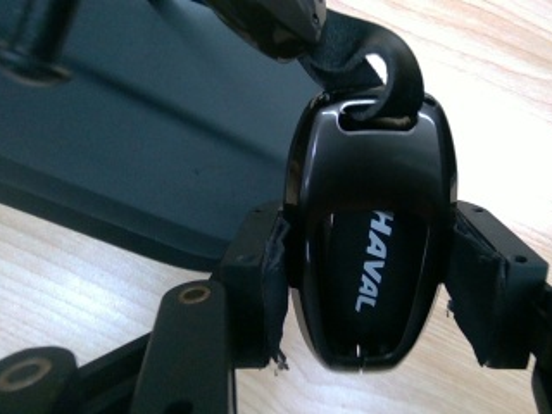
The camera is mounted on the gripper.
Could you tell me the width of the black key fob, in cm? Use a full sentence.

A grasp on the black key fob requires a jaw opening of about 3.8cm.

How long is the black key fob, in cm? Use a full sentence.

Tip to tip, the black key fob measures about 6.8cm.

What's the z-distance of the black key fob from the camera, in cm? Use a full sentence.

From the lens, the black key fob is about 9.0cm away.

